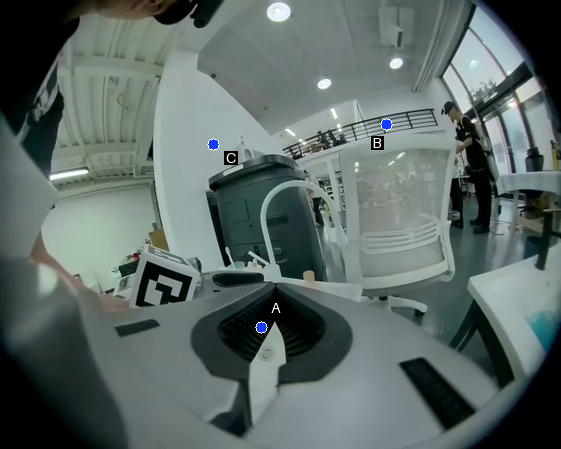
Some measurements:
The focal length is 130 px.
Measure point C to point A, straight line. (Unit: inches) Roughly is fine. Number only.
88
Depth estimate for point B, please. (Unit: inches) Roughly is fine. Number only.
132
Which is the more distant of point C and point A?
point C
